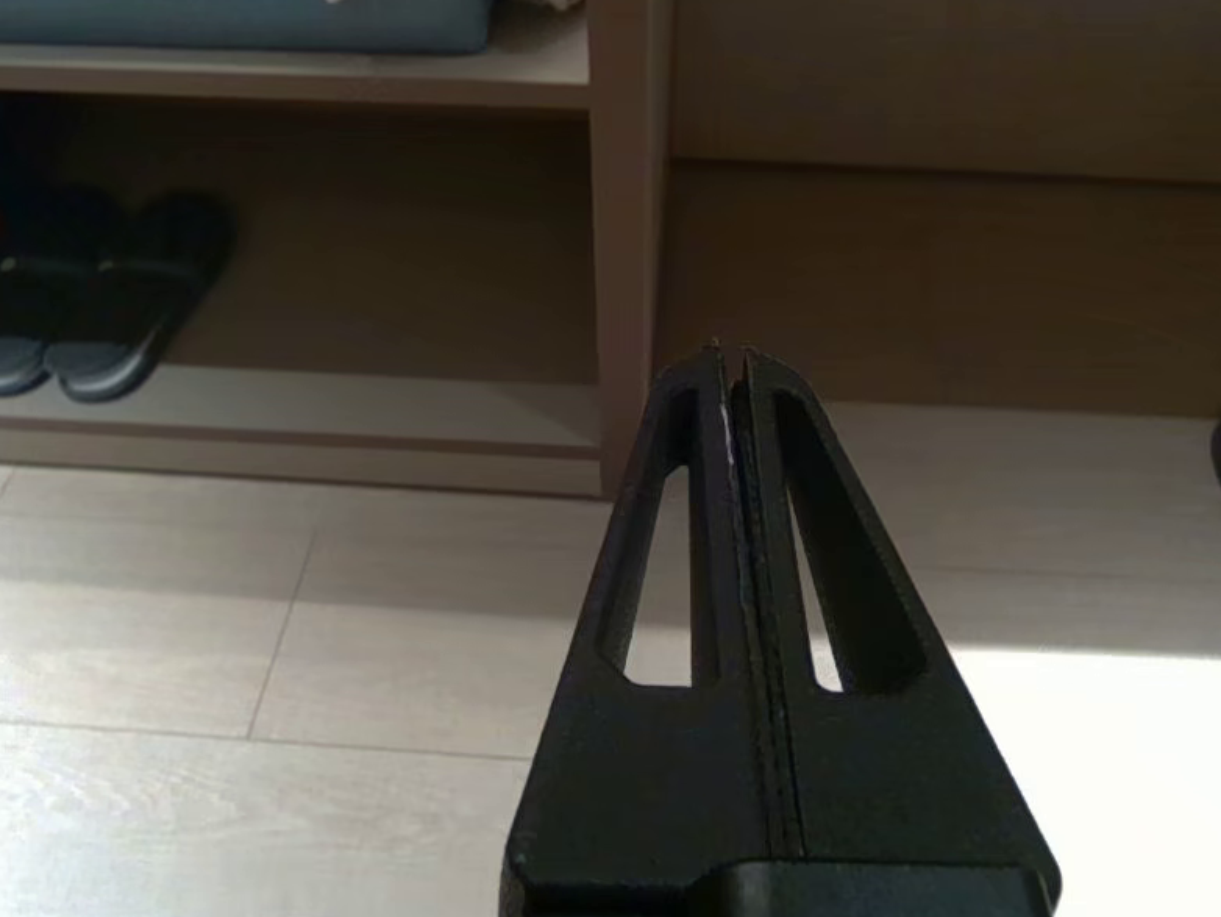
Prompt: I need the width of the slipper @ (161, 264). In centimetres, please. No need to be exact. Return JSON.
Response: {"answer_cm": 11}

